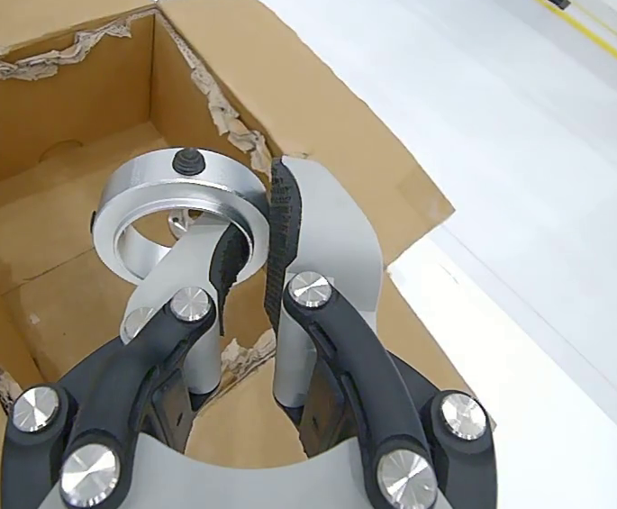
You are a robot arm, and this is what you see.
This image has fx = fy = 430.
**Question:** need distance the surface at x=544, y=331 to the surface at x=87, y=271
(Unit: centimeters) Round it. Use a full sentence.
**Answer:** The direct distance between the surface at x=544, y=331 and the surface at x=87, y=271 works out to 135 centimeters.

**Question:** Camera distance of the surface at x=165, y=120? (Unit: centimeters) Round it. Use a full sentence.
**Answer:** Relative to the camera, the surface at x=165, y=120 sits at a depth of 45 centimeters.

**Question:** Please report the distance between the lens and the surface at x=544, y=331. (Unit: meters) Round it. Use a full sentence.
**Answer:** From the lens, the surface at x=544, y=331 is about 1.38 meters away.

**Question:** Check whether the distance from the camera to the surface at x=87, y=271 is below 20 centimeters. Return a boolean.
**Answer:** False

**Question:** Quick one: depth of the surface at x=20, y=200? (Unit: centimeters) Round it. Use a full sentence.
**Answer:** The z-distance from the camera to the surface at x=20, y=200 is 41 centimeters.

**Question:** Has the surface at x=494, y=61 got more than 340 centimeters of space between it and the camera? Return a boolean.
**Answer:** False

